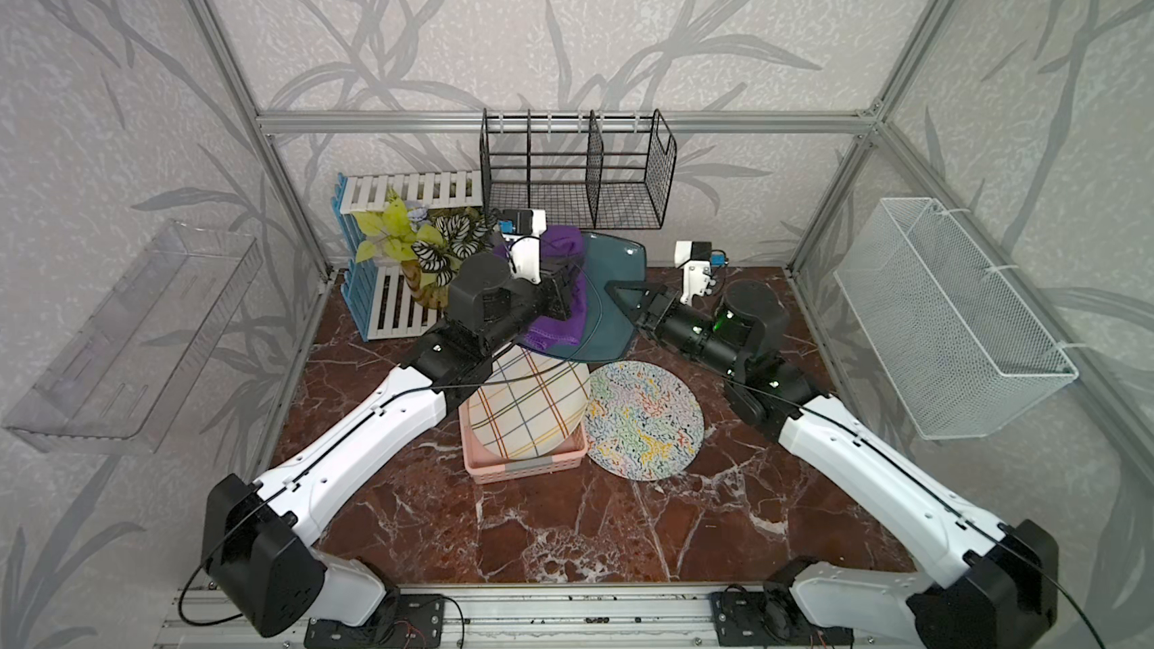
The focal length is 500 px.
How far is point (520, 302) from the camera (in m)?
0.605
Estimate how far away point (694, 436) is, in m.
0.937
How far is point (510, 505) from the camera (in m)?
0.864
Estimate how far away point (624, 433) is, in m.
0.946
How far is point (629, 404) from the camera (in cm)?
98.8
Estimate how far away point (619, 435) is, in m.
0.944
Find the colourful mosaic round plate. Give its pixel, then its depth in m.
(645, 422), 0.959 m
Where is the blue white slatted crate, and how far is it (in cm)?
(374, 294), 115.2 cm
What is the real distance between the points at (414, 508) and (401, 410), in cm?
45.0
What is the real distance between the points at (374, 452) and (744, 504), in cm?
67.8
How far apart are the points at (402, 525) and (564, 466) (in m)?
0.293
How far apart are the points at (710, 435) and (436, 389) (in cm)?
63.4
